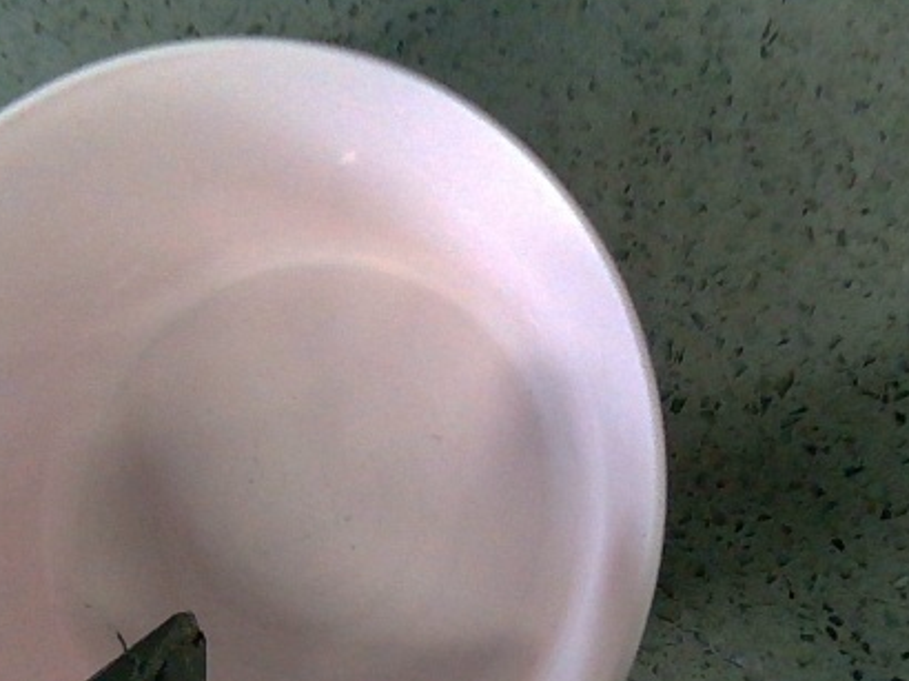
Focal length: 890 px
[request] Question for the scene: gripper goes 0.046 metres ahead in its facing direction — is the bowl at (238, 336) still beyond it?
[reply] Yes
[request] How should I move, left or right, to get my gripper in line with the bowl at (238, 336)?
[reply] Left
